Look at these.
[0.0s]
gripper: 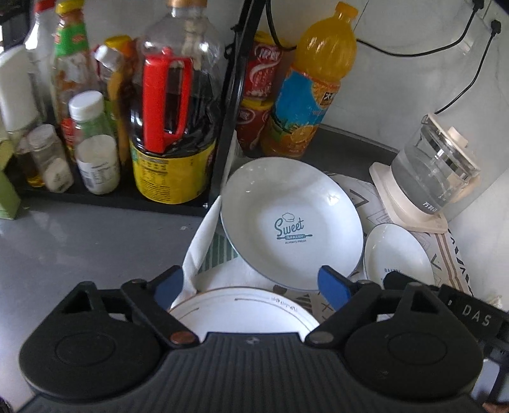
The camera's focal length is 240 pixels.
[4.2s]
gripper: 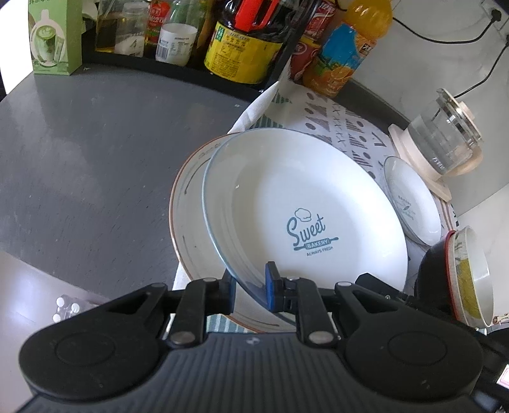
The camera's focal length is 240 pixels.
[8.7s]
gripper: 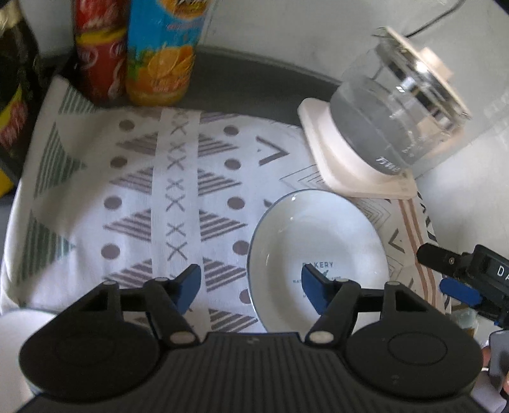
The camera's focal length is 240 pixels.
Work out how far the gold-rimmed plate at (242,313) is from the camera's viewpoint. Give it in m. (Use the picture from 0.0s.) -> Roughly 0.227m
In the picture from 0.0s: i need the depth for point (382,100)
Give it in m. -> Roughly 0.378m
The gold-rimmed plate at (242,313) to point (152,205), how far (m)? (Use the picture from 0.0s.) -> Roughly 0.164m
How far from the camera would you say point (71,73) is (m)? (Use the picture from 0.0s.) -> Roughly 0.168m
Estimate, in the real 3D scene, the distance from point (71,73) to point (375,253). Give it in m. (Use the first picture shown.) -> Roughly 0.468m
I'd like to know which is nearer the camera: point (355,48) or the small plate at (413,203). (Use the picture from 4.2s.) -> Point (355,48)
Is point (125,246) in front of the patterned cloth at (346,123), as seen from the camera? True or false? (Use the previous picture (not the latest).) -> True
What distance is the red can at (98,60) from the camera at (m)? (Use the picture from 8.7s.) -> Roughly 0.174m
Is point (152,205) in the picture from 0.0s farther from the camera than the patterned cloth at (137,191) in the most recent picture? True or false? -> True
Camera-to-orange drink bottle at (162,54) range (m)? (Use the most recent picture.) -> Roughly 0.179m
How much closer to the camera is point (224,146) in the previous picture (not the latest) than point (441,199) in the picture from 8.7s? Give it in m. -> 0.561m
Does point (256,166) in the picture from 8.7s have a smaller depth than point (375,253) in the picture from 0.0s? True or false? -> True
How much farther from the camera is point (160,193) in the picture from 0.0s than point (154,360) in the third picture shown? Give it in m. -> 0.205m
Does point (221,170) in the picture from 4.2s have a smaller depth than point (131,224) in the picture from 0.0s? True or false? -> True
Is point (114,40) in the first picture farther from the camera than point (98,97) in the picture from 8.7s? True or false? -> False
